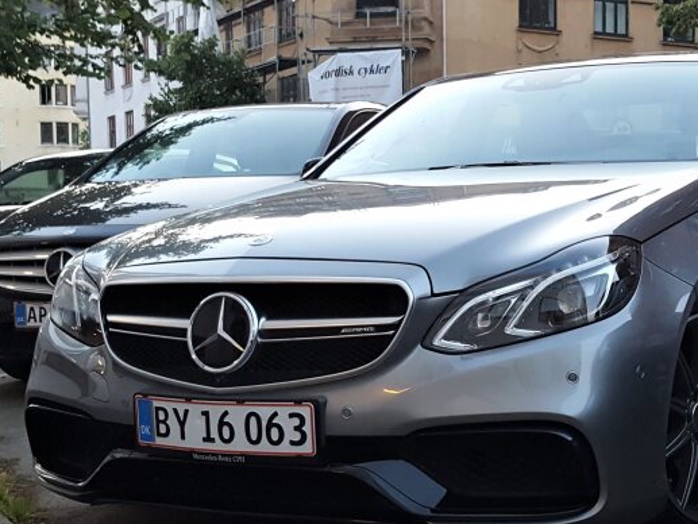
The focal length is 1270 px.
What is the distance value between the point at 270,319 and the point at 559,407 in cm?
79

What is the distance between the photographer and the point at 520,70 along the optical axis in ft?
16.9

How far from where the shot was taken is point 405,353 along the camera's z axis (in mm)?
3154

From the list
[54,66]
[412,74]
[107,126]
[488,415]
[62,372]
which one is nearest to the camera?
[488,415]

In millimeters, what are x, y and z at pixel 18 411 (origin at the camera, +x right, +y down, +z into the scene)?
(-1743, 792, 7023)

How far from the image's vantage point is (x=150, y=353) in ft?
11.7

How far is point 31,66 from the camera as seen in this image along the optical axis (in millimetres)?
15261

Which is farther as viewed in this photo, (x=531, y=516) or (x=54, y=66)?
(x=54, y=66)

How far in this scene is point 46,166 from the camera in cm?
1096

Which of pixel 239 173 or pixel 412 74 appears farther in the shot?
pixel 412 74

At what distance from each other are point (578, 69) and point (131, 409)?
2.43 metres

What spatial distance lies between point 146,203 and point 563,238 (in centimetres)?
411

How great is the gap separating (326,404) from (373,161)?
1.88 meters

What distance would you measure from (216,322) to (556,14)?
124 ft

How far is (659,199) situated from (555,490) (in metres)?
0.95

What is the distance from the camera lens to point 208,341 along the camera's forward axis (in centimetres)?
337

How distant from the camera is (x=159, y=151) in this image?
27.8ft

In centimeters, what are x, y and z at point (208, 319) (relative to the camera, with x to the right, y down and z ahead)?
(-36, 15, 339)

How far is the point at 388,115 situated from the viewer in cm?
534

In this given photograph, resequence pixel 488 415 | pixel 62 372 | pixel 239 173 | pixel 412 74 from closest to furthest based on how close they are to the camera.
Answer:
1. pixel 488 415
2. pixel 62 372
3. pixel 239 173
4. pixel 412 74

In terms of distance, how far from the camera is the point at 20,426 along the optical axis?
21.5 ft

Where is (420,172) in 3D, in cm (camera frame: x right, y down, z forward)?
(26, -32, 457)

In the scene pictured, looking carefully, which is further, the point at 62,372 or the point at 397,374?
the point at 62,372
